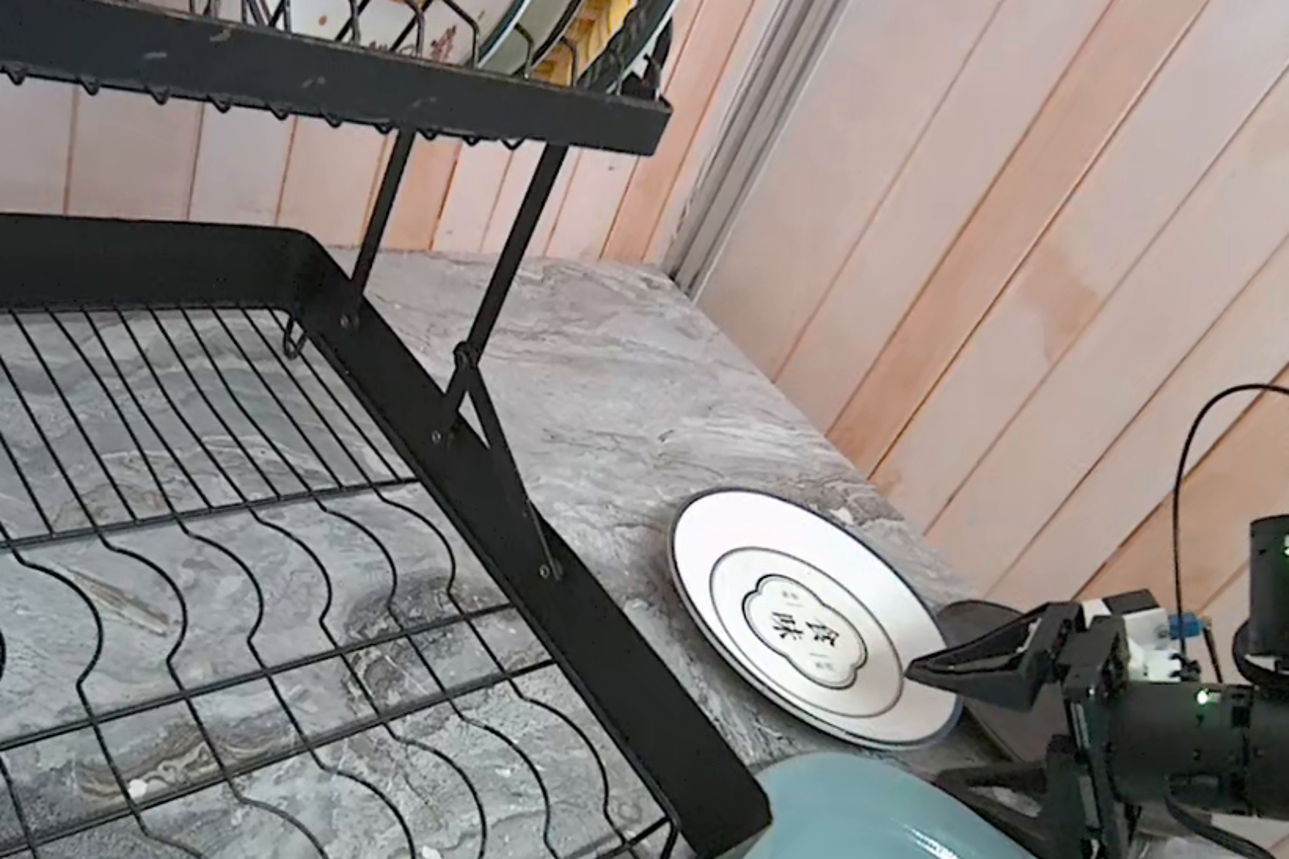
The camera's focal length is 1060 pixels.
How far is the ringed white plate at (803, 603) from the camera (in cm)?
63.0
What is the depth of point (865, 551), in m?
0.72
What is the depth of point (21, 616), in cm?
43.0
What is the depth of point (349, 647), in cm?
48.8
